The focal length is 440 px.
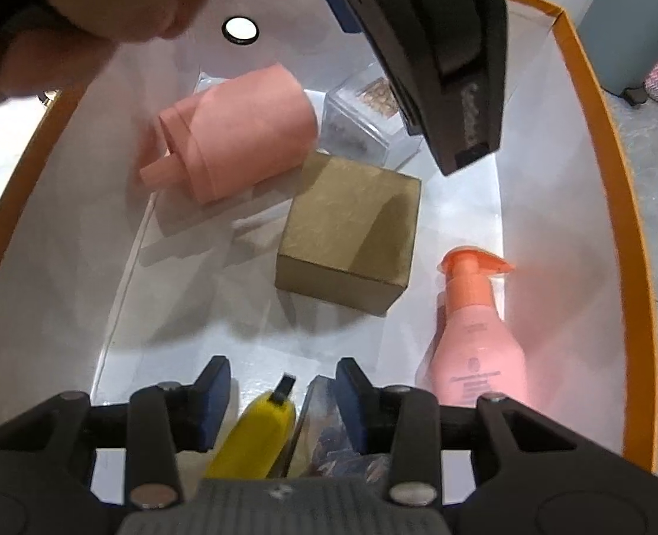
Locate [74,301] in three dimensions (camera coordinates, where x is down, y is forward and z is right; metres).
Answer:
(0.014, 0.158, -0.102)

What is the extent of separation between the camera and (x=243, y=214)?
0.229 metres

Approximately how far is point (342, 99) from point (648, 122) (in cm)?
118.8

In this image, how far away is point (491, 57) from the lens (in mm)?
68

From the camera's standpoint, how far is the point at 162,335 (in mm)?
201

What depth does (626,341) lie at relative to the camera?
0.409 feet

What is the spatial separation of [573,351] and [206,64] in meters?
0.257

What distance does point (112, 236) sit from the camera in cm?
18.6

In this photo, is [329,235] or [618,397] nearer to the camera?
[618,397]

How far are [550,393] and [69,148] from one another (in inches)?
8.19

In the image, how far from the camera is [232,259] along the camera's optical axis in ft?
0.721

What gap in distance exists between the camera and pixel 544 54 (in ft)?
0.663

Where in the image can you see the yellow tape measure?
[259, 435]

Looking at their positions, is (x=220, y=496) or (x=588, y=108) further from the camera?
(x=588, y=108)

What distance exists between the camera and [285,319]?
0.212 m

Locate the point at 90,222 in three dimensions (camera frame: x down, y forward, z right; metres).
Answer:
(-0.018, 0.162, -0.097)

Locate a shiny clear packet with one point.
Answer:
(330, 441)

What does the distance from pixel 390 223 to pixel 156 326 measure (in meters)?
0.121
